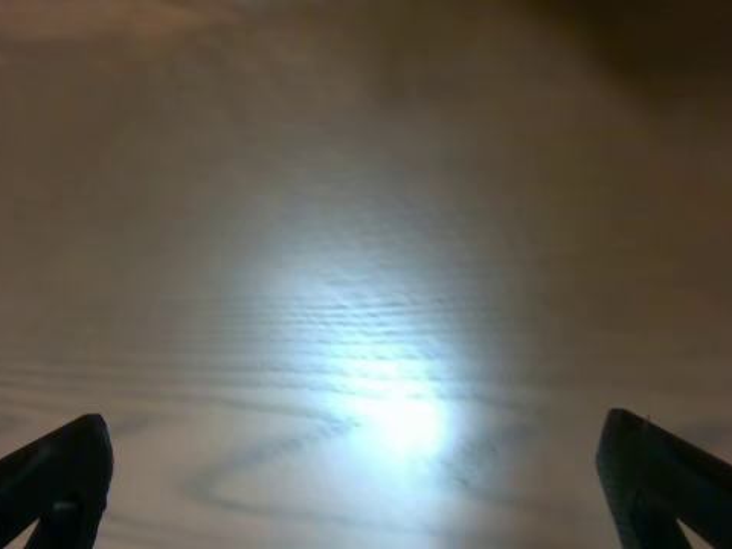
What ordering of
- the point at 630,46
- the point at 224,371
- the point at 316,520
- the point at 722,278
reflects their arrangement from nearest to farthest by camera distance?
the point at 630,46 → the point at 722,278 → the point at 224,371 → the point at 316,520

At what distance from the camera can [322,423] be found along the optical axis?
0.24m

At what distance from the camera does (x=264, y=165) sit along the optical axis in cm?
20.1

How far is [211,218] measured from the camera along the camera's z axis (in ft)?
0.70

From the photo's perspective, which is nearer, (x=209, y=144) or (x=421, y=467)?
(x=209, y=144)

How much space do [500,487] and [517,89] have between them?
0.18 meters

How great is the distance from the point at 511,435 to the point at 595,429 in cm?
3.5

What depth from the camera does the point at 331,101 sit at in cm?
18.9

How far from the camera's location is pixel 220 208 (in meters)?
0.21

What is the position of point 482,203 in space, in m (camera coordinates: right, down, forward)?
(0.045, -0.028, 0.193)

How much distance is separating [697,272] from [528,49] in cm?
10.5

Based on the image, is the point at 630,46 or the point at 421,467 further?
the point at 421,467

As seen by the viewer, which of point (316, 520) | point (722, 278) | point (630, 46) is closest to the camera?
point (630, 46)

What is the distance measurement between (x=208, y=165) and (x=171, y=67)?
0.131ft

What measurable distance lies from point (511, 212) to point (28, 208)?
216 millimetres

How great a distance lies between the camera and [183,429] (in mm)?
252

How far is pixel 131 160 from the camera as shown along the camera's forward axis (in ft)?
0.69

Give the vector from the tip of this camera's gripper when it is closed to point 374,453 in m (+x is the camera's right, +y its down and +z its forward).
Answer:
(0.007, 0.052, 0.144)

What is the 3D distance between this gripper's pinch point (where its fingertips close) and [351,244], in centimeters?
12.1

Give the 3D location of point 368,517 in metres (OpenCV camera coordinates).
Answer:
(0.001, 0.124, 0.253)

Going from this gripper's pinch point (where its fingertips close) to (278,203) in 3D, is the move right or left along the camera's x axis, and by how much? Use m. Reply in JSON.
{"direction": "left", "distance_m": 0.034}

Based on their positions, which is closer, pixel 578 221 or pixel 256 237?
pixel 578 221

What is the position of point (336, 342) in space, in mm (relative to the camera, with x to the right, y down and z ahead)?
(-14, 30, 223)

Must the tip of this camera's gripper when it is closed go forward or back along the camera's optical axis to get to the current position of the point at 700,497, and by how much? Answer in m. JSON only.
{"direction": "back", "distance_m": 0.026}

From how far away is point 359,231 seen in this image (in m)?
0.20

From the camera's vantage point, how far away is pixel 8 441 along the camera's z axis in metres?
0.28

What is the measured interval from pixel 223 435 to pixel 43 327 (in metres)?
0.11
